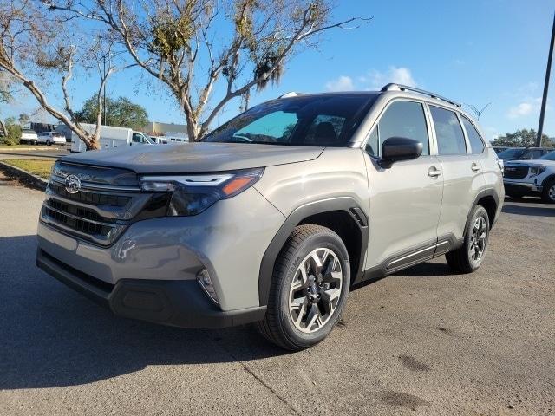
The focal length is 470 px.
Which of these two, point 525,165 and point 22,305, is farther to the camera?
point 525,165

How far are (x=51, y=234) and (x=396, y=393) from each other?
7.87ft

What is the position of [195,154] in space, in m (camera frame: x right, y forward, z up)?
(-0.51, 2.96, 0.33)

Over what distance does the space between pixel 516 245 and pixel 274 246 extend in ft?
19.4

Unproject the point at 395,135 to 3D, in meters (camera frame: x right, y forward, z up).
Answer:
(0.97, 3.88, 0.60)

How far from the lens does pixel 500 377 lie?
2.95 metres

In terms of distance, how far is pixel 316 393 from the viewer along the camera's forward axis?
2641 millimetres

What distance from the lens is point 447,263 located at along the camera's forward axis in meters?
5.50

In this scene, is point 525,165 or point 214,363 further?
point 525,165

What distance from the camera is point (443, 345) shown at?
339cm

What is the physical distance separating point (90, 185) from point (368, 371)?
2.03m

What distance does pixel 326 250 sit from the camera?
3.13 metres

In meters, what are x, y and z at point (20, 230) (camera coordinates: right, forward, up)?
(-3.39, 6.21, -0.30)

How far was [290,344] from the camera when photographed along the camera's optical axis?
2.98 meters

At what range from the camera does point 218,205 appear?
8.25 ft

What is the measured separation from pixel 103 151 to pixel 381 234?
2074 mm

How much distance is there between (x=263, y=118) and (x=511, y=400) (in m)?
2.86

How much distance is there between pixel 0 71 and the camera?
16.9 m

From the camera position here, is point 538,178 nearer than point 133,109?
Yes

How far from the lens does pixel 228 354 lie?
9.99 ft

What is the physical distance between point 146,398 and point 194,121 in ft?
45.8

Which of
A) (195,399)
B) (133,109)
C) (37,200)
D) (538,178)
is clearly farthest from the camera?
(133,109)

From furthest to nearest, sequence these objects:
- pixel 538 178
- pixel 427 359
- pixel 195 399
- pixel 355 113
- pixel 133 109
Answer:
pixel 133 109 → pixel 538 178 → pixel 355 113 → pixel 427 359 → pixel 195 399
